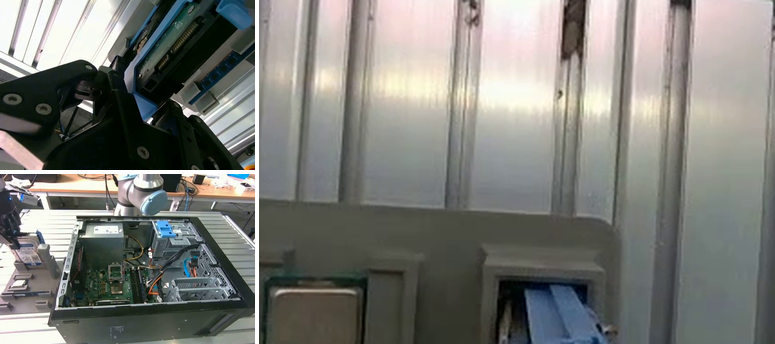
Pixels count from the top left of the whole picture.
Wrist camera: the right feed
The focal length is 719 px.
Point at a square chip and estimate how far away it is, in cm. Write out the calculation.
Position in the image: (312, 328)
Edges: (264, 327), (360, 331)
Size in pixels = √((360 − 264)² + (331 − 327)²) = 96 px
True size ≈ 3.2 cm
Distance from the camera = focal length × true size ÷ size in pixels = 719 × 3.2 ÷ 96 = 24.0 cm
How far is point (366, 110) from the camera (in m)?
0.271
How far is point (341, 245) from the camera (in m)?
0.257
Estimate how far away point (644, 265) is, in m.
0.269
